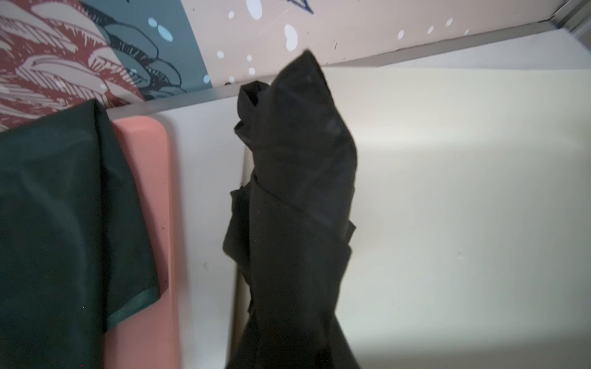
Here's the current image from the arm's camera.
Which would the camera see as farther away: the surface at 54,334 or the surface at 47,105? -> the surface at 47,105
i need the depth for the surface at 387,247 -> 7.3 inches
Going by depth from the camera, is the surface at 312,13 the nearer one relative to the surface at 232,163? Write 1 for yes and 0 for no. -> 0
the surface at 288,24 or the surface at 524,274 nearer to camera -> the surface at 524,274
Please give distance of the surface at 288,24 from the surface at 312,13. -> 1.2 inches
